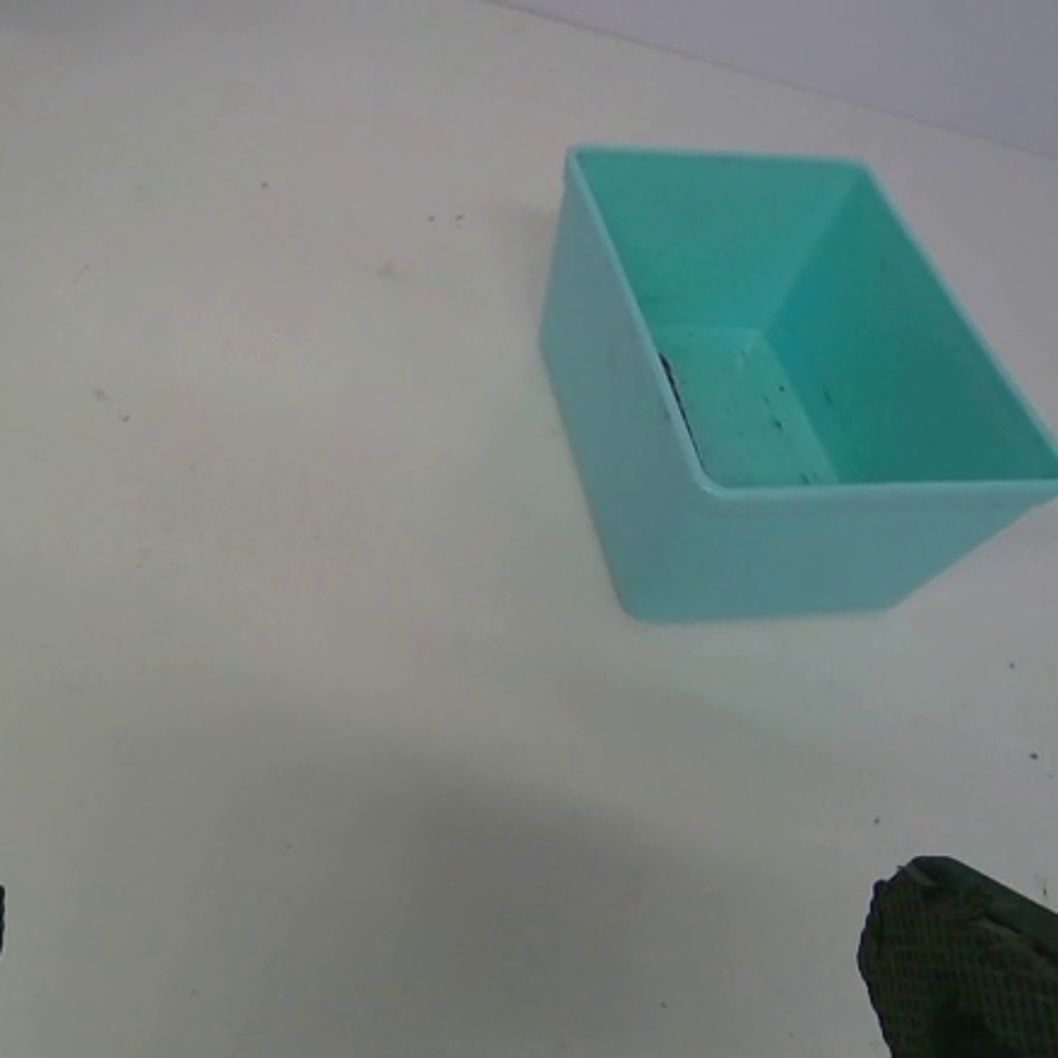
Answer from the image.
Tell me the width of the bin seen at <736, 549> in the real world.
a. 7.9 cm
b. 13.2 cm
b.
What distance is the bin seen at <736, 549> from the camera at?
a. 74.1 cm
b. 128.6 cm
c. 24.6 cm
d. 42.7 cm
c.
